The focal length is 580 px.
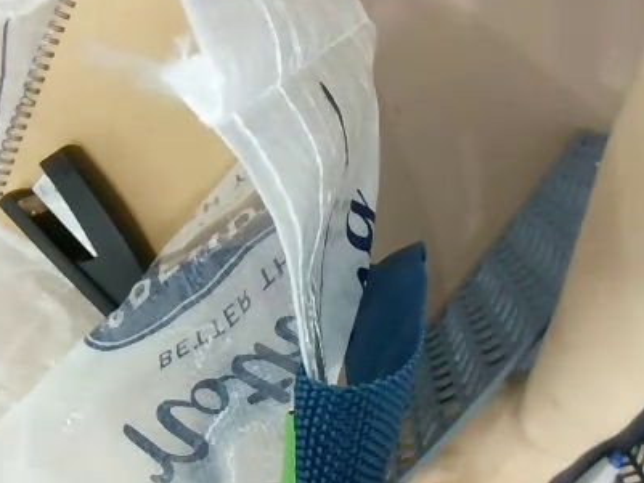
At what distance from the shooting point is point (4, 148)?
12.83 inches

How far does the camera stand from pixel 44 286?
1.151ft

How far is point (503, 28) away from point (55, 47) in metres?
0.275

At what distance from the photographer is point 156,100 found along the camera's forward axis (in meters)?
0.344

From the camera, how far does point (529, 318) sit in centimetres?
26.0

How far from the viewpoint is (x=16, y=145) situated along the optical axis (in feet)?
1.091

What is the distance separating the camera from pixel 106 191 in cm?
35.1

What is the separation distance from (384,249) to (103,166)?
18.8 centimetres

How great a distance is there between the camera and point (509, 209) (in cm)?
36.7

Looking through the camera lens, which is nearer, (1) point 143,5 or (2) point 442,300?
(1) point 143,5

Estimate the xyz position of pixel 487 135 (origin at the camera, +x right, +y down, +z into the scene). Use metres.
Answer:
(0.104, -0.067, 0.354)

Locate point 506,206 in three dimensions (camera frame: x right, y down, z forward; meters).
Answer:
(0.119, -0.024, 0.366)

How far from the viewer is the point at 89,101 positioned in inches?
13.41

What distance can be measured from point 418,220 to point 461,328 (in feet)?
0.254

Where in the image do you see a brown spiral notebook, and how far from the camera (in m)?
[124, 81], 0.338 m

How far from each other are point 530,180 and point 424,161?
0.071 m
